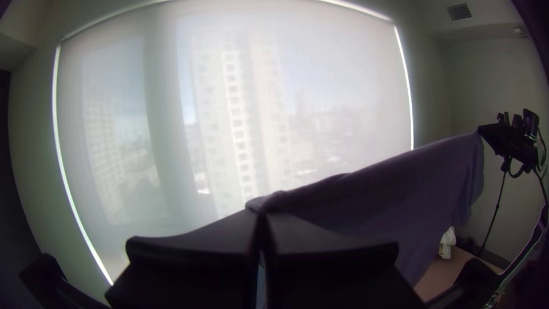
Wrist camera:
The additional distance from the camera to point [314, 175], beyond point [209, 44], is 0.207m.
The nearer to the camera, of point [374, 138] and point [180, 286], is point [180, 286].
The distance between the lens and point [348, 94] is 0.830m.
